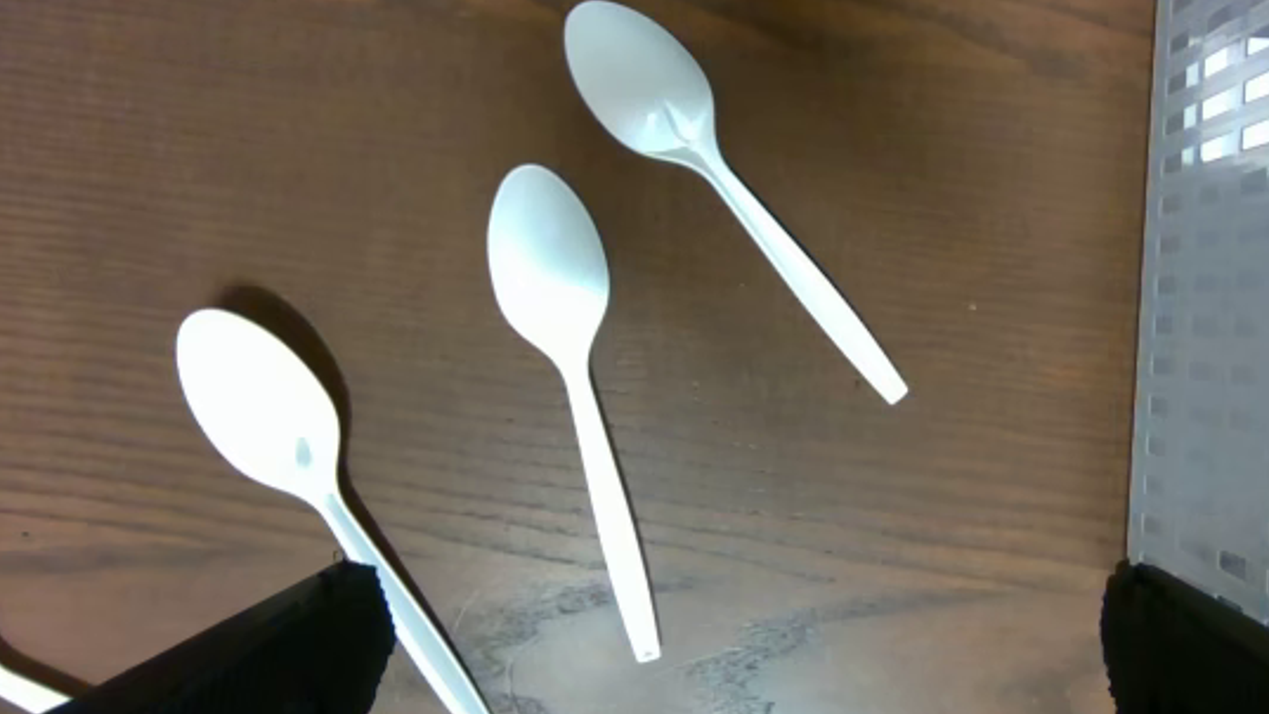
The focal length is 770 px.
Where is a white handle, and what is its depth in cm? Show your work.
Location: (606, 490)
Opposite edges: (576, 367), (649, 661)
Size in the image = sqrt((649 - 576)^2 + (661 - 367)^2) = 303 px
True size ≈ 10.2 cm
Distance from the camera = focal length * true size / size in the image = 770 * 10.2 / 303 = 25.9 cm
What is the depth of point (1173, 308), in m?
0.255
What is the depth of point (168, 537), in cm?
24.4
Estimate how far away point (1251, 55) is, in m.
0.226
